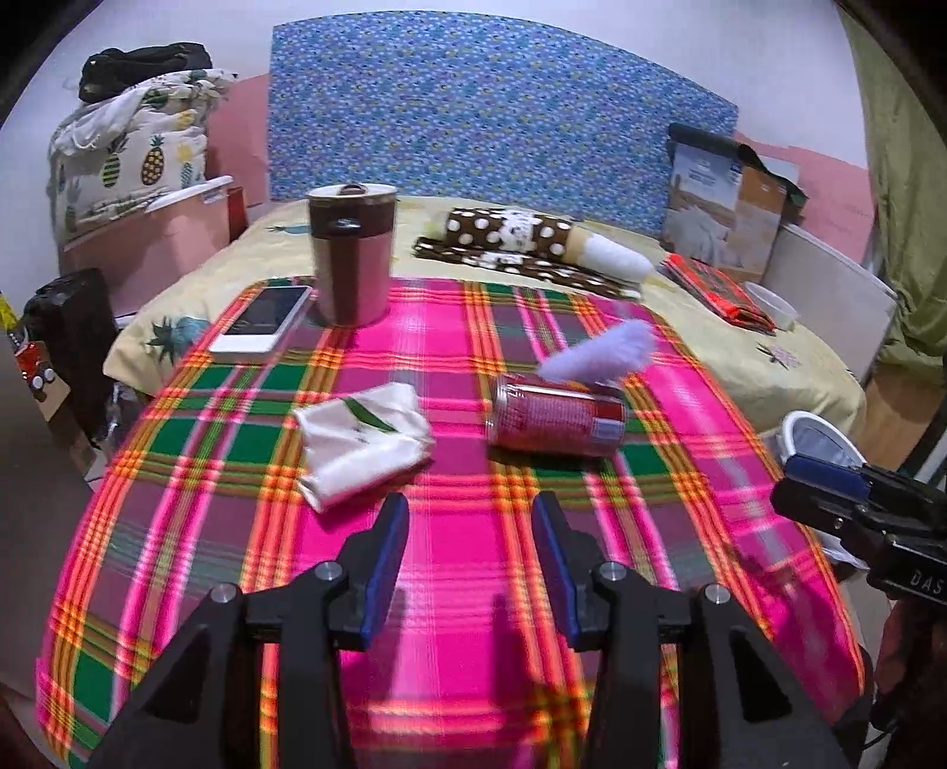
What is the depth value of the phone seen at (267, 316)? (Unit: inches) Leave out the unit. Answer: 12.7
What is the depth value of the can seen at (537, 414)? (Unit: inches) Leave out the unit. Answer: 8.5
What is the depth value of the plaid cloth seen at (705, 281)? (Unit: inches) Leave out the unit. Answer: 32.6
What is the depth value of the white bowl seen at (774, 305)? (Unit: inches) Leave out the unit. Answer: 36.6
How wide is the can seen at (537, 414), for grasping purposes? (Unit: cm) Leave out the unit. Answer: 4.5
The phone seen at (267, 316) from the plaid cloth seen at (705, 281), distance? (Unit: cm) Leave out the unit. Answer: 104.0
